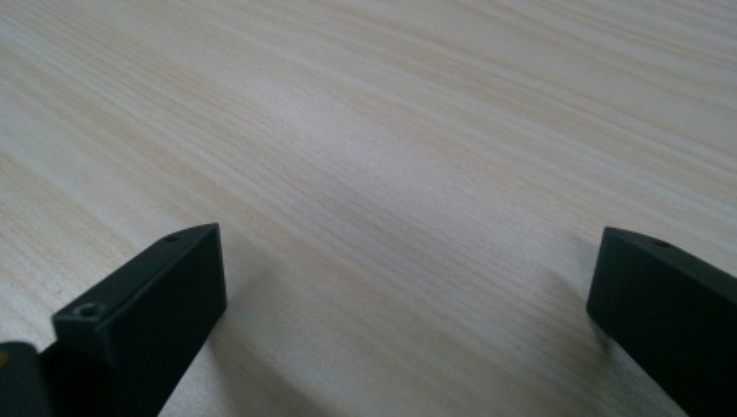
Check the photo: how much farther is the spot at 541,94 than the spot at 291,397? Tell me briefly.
About 4.1 cm further away.
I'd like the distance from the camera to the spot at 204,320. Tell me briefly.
That's 7.5 cm.
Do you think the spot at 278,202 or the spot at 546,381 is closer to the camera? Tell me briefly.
Should be the spot at 546,381.
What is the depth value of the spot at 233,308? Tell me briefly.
Roughly 9.9 cm.
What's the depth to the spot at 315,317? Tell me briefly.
9.8 cm, roughly.
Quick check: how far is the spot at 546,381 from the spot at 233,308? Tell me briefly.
About 8.0 cm, straight-line.
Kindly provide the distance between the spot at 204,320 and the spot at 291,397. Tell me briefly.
3.1 cm
